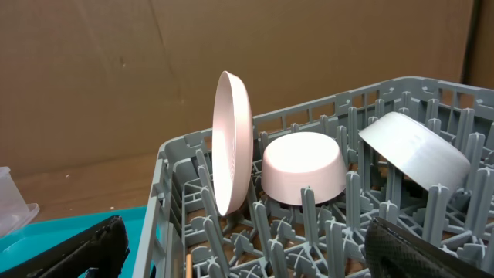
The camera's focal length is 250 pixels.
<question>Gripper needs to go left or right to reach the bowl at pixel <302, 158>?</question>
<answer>Right.</answer>
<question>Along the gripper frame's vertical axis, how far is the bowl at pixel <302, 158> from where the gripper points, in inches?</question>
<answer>3.1 in down.</answer>
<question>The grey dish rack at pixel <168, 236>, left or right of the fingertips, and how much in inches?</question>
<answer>3.4 in to the left.</answer>
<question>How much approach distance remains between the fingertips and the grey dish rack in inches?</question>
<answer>About 5.4 in.</answer>
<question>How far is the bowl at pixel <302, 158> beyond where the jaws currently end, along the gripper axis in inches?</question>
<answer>About 7.8 in.</answer>
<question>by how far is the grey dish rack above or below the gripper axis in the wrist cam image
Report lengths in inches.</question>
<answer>5.8 in down.</answer>
